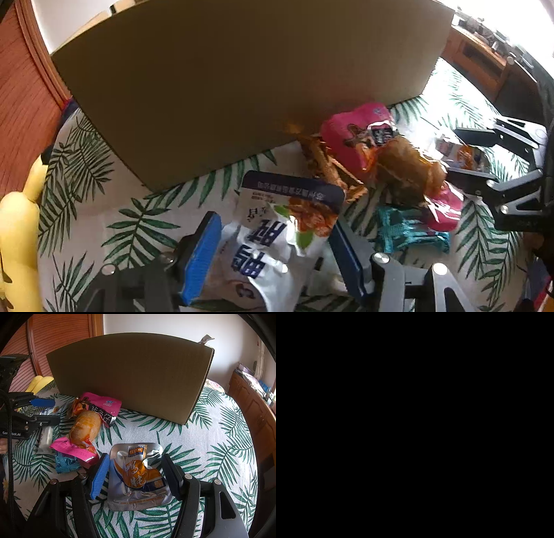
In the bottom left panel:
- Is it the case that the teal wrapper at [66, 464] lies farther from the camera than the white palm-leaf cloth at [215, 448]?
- No.
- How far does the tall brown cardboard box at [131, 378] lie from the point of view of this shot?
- Looks like 12.7cm.
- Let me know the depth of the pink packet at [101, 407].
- It's about 14.8cm away.
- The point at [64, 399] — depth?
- Depth: 20.6cm.
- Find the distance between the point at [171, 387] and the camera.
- Estimated at 11.7cm.
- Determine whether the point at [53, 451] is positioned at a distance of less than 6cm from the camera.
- No.
